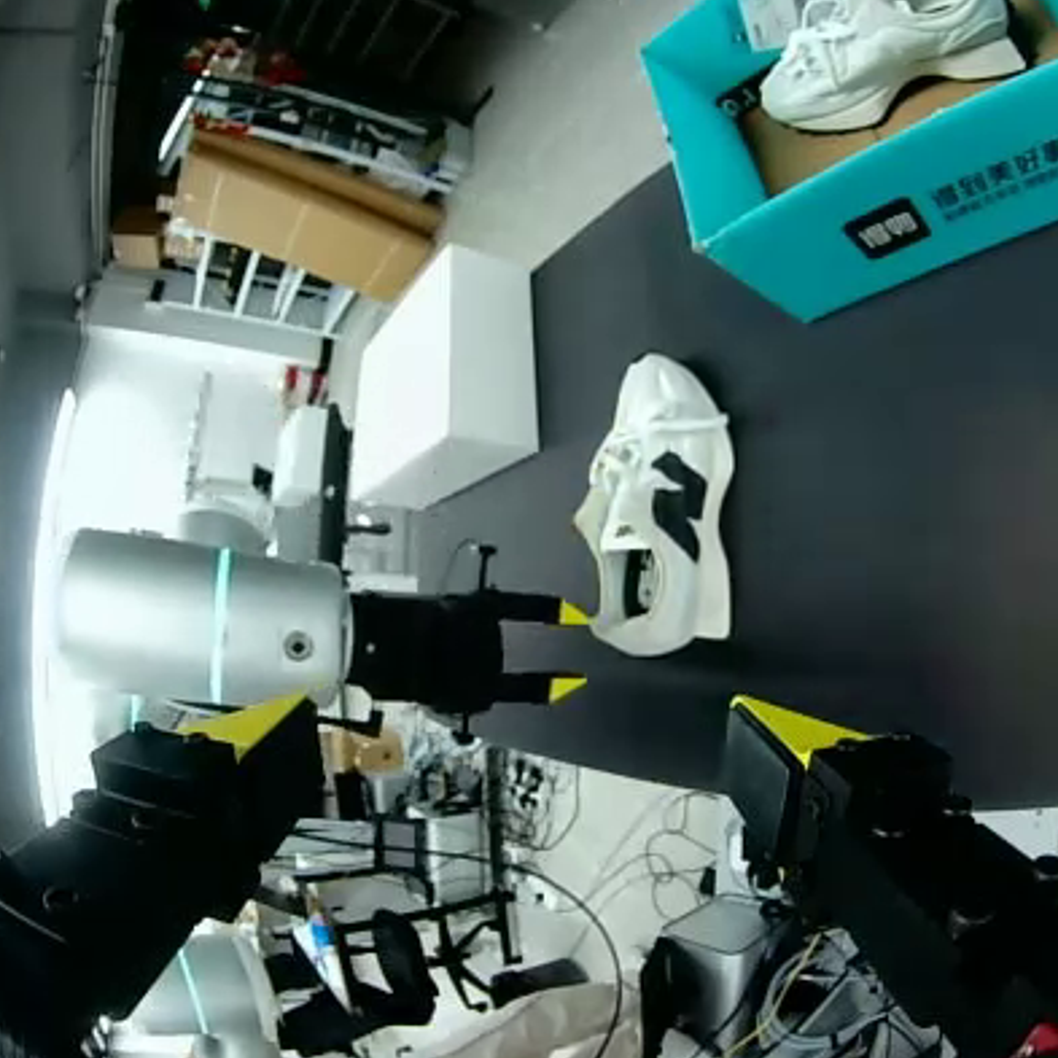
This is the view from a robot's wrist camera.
**Question:** If something struck the teal shoebox on its left as seen in the photo, would the teal shoebox move toward the middle or the edge of the frame?
**Answer:** the edge

**Question:** If this were one lens of a stereo pair, which would show the smaller disparity between left and right images: the teal shoebox or the shoe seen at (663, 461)?
**Answer:** the shoe

**Question:** To push the teal shoebox off the farther of the photo's left and right edges, which side of it do I poke, right or left?
**Answer:** right

